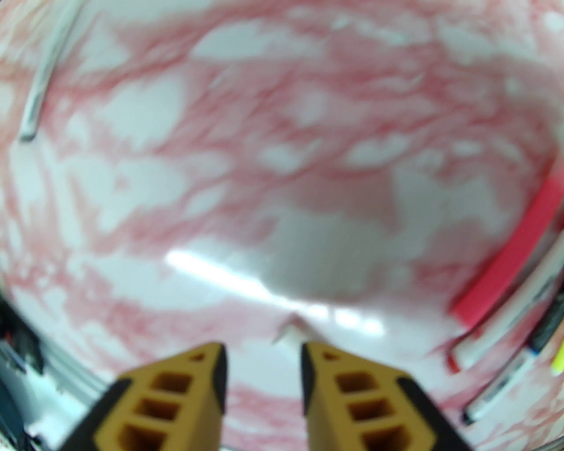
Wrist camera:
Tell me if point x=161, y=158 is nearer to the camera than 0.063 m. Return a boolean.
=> false
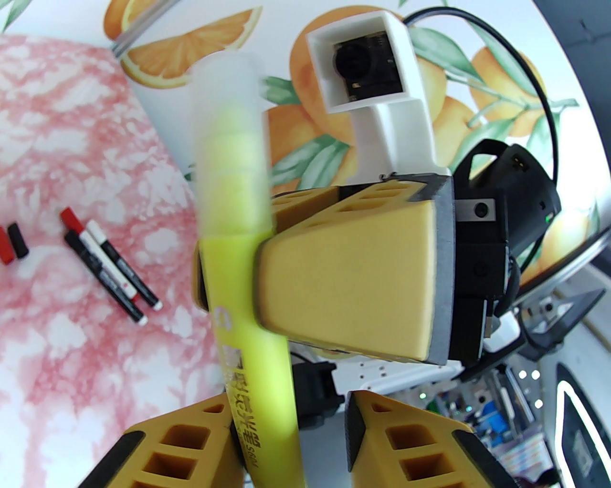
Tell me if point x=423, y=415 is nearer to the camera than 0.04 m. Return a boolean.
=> false
